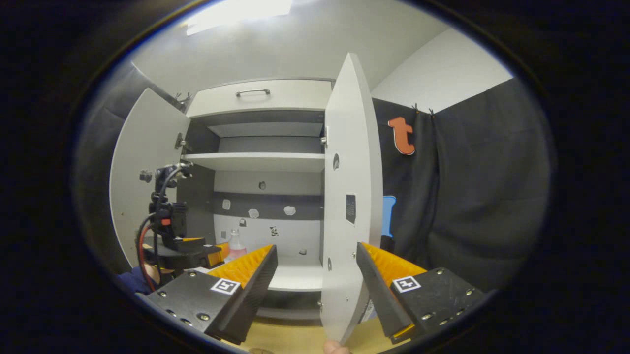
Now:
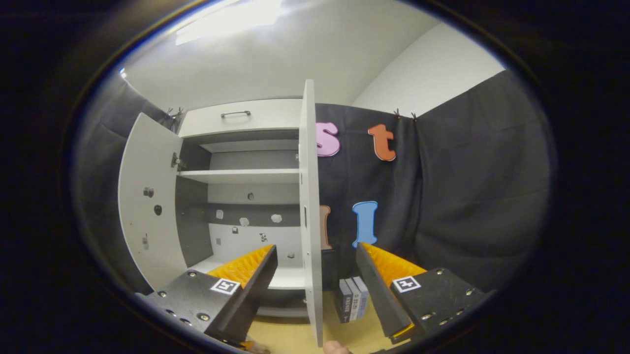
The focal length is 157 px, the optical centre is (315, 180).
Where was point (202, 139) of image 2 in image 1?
[212, 120]
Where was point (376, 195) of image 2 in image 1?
[394, 190]
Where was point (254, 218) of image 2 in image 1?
[265, 210]
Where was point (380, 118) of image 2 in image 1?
[399, 111]
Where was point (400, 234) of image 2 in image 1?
[415, 232]
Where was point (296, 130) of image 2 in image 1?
[321, 111]
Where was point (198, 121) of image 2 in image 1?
[209, 100]
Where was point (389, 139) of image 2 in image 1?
[408, 133]
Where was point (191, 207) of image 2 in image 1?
[194, 195]
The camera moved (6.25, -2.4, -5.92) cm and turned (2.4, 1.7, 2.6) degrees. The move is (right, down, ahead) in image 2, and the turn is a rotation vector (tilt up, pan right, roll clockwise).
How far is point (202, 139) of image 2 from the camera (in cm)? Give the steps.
In image 1: (212, 120)
Lens distortion: too large to triangulate
Estimated depth ≈ 50.0 cm
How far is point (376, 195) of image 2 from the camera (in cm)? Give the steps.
In image 1: (394, 190)
Lens distortion: too large to triangulate
Estimated depth ≈ 84.1 cm
